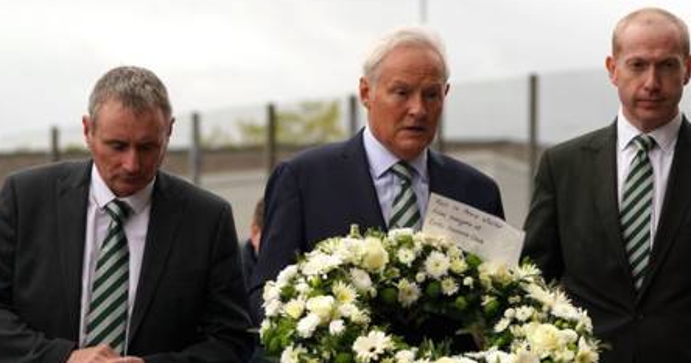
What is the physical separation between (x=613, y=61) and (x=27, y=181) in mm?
1895

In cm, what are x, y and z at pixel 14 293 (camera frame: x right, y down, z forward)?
(-97, 33, 505)

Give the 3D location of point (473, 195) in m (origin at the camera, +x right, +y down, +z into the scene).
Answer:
(0.40, 0.04, 5.39)

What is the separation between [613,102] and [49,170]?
1299cm

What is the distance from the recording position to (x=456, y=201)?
4874 mm

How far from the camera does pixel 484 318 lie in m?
4.67

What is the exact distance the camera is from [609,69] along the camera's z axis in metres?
5.62

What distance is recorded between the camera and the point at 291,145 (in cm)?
2299

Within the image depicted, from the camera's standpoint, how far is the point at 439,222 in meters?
4.78

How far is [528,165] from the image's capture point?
1881cm

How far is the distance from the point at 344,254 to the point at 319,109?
17624mm

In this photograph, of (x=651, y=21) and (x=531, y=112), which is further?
(x=531, y=112)

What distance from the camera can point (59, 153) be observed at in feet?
88.7

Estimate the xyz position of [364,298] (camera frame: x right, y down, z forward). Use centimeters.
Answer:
(5, 31, 453)

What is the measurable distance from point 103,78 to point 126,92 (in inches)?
5.6

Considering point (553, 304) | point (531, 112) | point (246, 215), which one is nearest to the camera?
point (553, 304)

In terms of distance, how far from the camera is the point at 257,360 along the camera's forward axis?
736 cm

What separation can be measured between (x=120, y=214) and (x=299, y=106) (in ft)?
57.2

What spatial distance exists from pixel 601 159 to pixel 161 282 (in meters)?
1.51

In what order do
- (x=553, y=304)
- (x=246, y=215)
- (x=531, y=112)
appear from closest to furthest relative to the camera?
1. (x=553, y=304)
2. (x=531, y=112)
3. (x=246, y=215)

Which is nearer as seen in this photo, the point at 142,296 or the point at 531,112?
the point at 142,296

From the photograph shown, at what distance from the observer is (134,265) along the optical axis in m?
5.05
